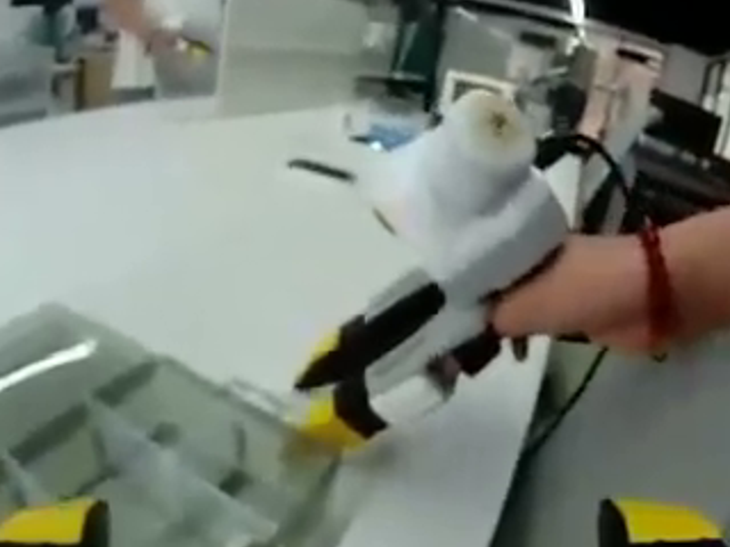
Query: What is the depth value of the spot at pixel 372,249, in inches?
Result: about 20.8 inches
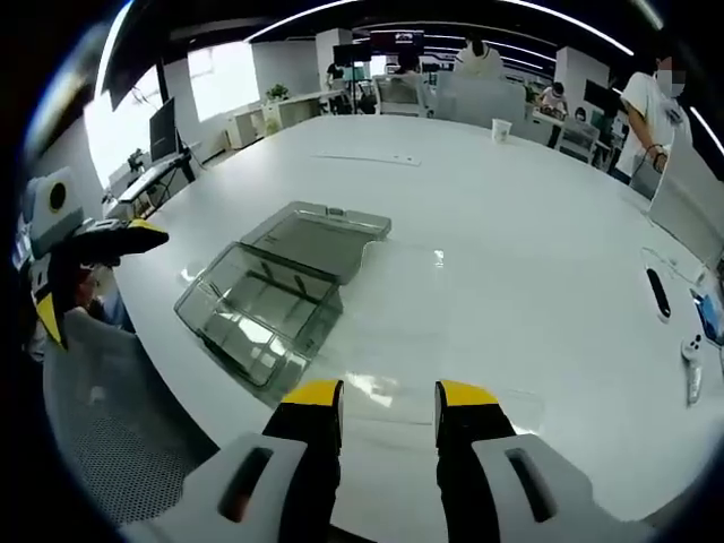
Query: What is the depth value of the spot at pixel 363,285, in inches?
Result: about 10.3 inches
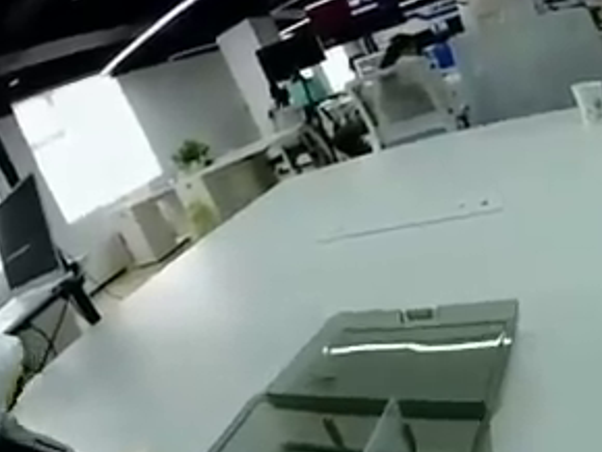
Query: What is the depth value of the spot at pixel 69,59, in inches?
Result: about 177.4 inches
